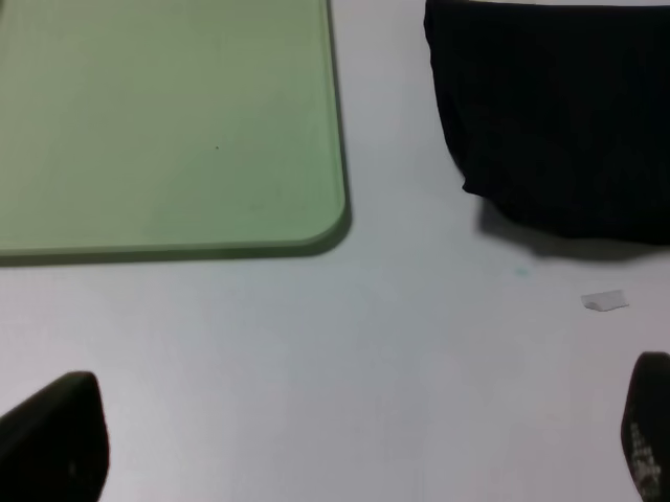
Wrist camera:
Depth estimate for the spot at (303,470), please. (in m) 0.345 meters.
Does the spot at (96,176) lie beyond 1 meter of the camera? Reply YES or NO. NO
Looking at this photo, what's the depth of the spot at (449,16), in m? I'd estimate 0.501 meters.
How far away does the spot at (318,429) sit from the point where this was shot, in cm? 35.7 centimeters or so.
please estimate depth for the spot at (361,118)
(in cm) About 47.8 centimeters.
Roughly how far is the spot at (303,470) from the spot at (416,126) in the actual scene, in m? I'd say 0.261 meters.
